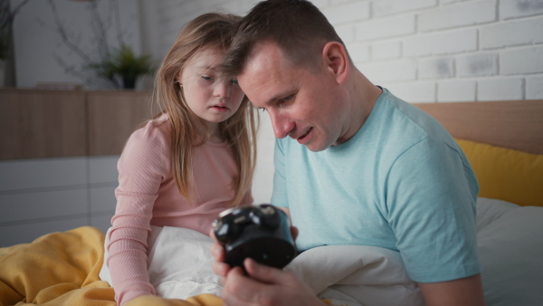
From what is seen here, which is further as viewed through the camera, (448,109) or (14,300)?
(448,109)

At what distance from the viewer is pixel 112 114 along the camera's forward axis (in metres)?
3.13

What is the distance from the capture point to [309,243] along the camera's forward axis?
1.16 meters

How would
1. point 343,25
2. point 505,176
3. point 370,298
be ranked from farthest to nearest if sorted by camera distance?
point 343,25 → point 505,176 → point 370,298

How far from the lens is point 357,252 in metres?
0.95

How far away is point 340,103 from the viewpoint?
1.01 meters

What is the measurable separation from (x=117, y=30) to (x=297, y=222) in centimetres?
274

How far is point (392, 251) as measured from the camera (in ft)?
3.19

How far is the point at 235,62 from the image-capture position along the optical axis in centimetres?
101

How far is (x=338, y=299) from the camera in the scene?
0.96 m

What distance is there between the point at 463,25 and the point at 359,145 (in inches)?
36.7

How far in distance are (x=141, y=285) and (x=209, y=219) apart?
1.10 ft

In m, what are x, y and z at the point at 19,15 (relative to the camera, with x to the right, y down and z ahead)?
(-1.63, -0.89, 3.11)

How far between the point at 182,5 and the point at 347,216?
9.26 feet

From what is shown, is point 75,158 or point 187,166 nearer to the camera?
point 187,166

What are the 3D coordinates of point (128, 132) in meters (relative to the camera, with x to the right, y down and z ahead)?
(-0.95, -0.14, 3.22)

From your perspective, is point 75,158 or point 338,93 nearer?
point 338,93

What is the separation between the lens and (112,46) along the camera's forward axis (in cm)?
343

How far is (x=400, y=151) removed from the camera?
0.93 metres

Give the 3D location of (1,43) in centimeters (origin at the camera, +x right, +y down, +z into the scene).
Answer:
(-167, -67, 297)

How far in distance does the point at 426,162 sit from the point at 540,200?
0.68m

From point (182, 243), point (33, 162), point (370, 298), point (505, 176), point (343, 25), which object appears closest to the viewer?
point (370, 298)

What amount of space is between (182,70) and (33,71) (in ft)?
7.44
